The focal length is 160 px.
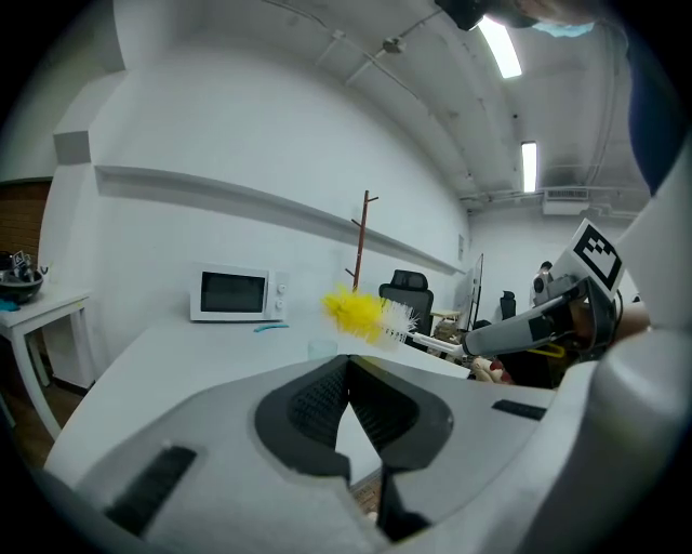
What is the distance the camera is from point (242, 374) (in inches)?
12.86

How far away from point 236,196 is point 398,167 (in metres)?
1.703

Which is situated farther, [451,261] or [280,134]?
[451,261]

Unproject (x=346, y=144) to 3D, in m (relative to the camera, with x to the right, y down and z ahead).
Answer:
(0.012, -1.159, 1.217)

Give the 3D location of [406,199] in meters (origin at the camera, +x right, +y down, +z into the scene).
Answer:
(0.710, -0.888, 1.745)

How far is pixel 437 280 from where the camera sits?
102.69 inches

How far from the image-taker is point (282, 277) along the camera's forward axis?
738 millimetres

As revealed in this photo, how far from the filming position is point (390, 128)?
1559 millimetres

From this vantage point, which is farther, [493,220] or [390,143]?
[493,220]

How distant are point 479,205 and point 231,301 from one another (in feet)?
15.208

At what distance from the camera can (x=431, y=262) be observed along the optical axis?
95.93 inches

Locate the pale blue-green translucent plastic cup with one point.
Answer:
(321, 348)

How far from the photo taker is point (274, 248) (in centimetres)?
108.5

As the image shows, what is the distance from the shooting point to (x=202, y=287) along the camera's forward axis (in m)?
0.522

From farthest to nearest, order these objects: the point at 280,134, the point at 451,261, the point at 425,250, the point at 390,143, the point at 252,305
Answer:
the point at 451,261 > the point at 425,250 > the point at 390,143 > the point at 280,134 > the point at 252,305

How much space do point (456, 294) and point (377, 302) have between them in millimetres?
4073

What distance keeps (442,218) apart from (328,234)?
214.2 cm

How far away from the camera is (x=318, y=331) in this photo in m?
0.732
